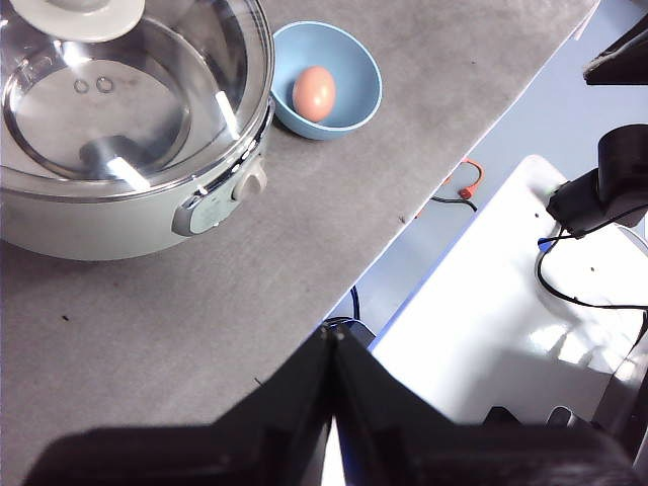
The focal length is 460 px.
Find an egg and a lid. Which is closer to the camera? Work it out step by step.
Egg: at (314, 90), depth: about 45.3 cm
Lid: at (129, 115), depth: about 38.3 cm
Comparison: 38.3 < 45.3
Answer: lid
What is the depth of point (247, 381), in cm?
38.5
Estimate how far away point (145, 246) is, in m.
0.336
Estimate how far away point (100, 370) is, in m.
0.353
